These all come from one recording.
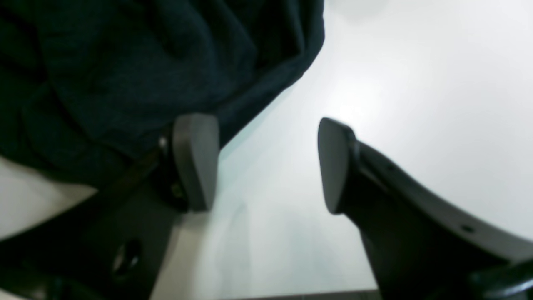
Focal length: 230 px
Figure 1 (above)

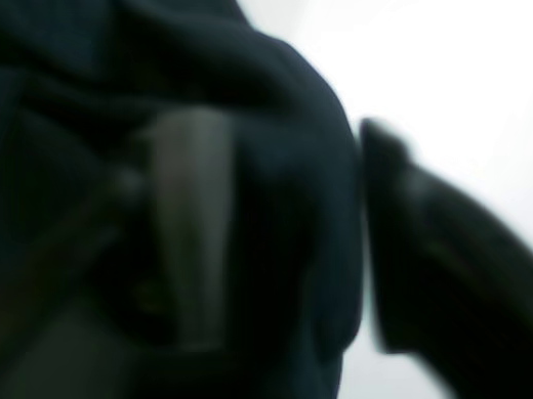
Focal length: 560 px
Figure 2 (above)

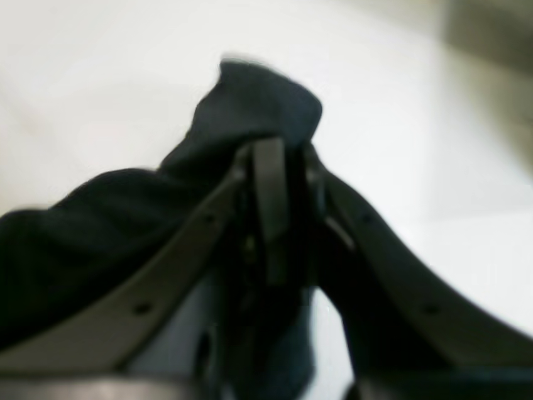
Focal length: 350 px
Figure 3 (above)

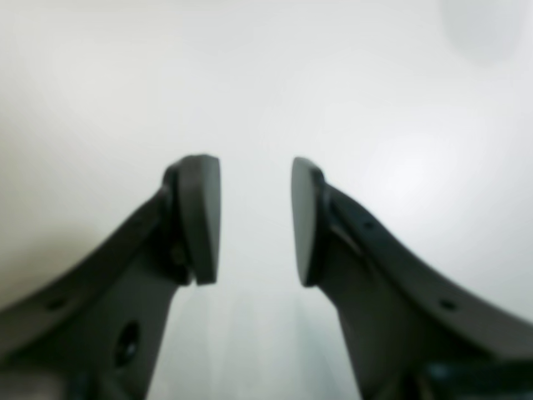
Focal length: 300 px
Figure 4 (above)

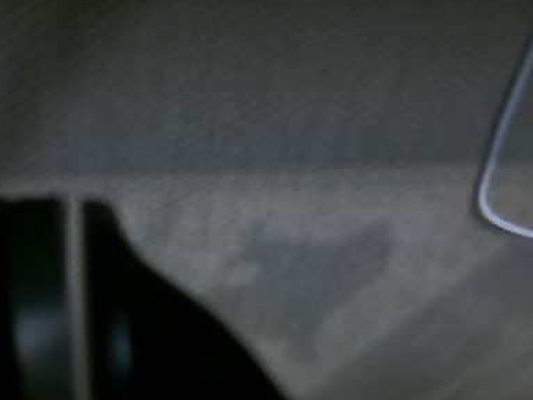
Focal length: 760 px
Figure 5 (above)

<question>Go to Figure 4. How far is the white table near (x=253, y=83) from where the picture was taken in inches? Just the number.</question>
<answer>7.9</answer>
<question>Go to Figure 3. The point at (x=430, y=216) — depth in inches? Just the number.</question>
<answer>13.0</answer>
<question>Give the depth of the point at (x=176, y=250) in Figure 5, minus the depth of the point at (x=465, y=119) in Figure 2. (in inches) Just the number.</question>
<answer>20.3</answer>
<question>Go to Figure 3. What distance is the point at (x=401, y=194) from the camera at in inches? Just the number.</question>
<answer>13.1</answer>
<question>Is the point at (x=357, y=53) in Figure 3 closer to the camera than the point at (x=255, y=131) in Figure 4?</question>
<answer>No.</answer>
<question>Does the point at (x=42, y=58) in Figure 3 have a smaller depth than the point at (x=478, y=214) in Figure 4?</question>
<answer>No.</answer>
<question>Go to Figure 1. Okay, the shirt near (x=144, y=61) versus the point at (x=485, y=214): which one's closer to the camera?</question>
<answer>shirt near (x=144, y=61)</answer>
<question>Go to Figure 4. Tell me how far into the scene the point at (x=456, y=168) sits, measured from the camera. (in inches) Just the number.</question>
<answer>8.5</answer>
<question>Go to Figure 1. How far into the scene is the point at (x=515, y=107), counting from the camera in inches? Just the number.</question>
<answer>9.8</answer>
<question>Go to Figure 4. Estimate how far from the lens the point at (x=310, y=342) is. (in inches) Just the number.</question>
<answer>7.3</answer>
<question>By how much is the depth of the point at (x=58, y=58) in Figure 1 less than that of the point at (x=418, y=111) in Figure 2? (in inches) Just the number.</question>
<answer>4.1</answer>
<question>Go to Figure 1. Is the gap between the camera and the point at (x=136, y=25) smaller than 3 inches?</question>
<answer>No.</answer>
